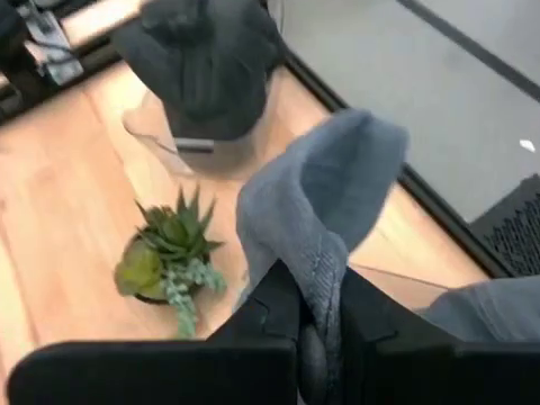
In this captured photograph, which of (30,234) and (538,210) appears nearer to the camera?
(30,234)

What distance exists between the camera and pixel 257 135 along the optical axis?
490 millimetres

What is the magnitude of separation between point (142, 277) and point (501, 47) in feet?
6.332

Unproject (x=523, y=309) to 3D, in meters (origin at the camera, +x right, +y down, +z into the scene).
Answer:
(0.178, 0.075, 0.250)

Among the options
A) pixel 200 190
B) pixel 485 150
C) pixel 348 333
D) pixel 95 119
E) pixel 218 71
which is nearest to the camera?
pixel 348 333

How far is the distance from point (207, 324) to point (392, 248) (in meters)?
0.242

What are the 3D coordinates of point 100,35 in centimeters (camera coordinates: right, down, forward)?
(-31.2, -30.8, 66.1)

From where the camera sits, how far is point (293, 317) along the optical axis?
66 millimetres

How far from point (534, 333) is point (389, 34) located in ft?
6.021

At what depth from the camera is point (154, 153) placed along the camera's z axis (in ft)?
1.673

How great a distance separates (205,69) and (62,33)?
16.65 inches

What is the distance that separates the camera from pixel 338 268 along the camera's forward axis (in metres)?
0.087

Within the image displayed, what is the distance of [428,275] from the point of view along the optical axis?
42.4 cm

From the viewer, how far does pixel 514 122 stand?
147.7 cm

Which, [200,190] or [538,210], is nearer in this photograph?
[200,190]

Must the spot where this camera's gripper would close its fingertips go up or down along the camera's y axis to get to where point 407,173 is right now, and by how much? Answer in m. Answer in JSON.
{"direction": "up", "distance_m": 0.057}

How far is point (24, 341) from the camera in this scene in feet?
1.465

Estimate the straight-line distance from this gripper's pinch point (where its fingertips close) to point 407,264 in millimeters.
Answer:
362

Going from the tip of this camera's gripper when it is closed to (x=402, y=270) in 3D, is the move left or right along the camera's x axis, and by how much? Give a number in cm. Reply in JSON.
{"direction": "right", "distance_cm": 14.8}

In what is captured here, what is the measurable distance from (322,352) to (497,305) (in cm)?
24.7

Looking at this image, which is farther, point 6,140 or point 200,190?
point 6,140

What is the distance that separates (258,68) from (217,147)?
111 millimetres

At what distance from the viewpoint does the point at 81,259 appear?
48.7 centimetres

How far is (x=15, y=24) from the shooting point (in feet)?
1.723

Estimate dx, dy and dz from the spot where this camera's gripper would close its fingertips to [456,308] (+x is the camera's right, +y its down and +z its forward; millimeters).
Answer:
(138, 66, 177)

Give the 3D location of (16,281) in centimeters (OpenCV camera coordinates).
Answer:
(-34.5, 10.8, 48.4)

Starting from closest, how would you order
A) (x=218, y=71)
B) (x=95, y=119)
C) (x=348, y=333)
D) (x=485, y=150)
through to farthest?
(x=348, y=333), (x=218, y=71), (x=95, y=119), (x=485, y=150)
